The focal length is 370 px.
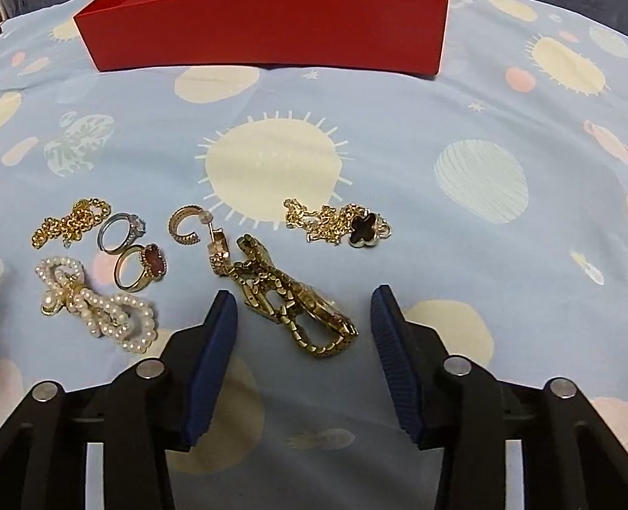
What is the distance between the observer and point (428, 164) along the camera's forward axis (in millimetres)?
157

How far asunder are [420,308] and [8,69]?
0.413 m

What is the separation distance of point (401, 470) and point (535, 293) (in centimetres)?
8.1

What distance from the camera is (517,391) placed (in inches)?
3.06

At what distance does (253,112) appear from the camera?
17.7 centimetres

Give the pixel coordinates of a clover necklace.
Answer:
(349,226)

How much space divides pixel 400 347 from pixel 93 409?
0.077 metres

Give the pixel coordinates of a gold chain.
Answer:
(72, 223)

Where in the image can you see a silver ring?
[123, 232]

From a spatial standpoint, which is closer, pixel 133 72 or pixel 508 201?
pixel 508 201

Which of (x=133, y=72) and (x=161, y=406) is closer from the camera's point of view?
(x=161, y=406)

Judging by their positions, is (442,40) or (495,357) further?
(442,40)

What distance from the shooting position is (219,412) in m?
0.113

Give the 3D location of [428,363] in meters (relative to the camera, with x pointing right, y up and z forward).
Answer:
(0.028, -0.027, 0.085)

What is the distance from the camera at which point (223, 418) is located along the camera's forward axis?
112 millimetres

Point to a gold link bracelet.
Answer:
(295, 301)

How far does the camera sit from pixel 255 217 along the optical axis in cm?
14.9

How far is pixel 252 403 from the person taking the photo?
0.375 ft

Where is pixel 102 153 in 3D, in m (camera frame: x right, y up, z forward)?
(-0.113, 0.051, 0.170)

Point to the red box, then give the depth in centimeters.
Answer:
(271, 33), 17.5 centimeters

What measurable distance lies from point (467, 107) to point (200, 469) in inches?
7.89

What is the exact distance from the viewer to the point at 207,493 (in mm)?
99

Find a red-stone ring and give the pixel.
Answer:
(144, 265)
